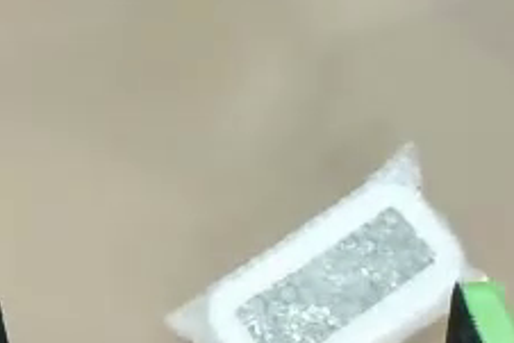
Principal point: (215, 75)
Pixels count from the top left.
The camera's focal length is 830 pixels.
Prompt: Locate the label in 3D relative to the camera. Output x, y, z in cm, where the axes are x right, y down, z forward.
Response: [5.7, 11.9, 42.4]

